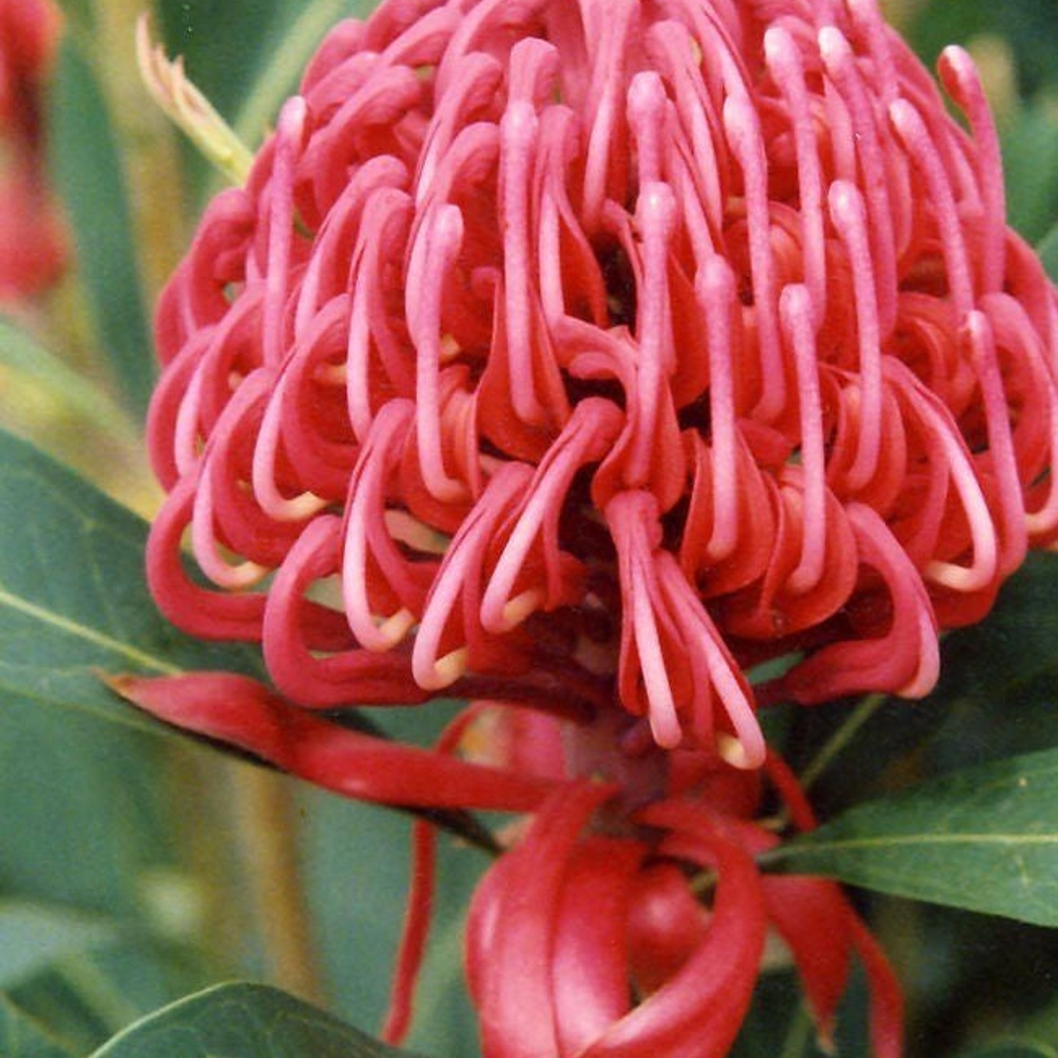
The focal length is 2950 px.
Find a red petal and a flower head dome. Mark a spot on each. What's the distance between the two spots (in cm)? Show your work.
Red petal: pixel (324, 744), depth: about 33.2 cm
Flower head dome: pixel (612, 349), depth: about 30.4 cm
Gap across the image: about 5.4 cm
Depth gap = 33.2 - 30.4 = 2.8 cm
Straight-line distance = sqrt(gap across the image^2 + depth gap^2) = sqrt(5.4^2 + 2.8^2) = 6.1 cm
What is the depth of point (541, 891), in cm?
32.3
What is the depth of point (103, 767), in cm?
42.9
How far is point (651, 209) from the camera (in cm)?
30.1
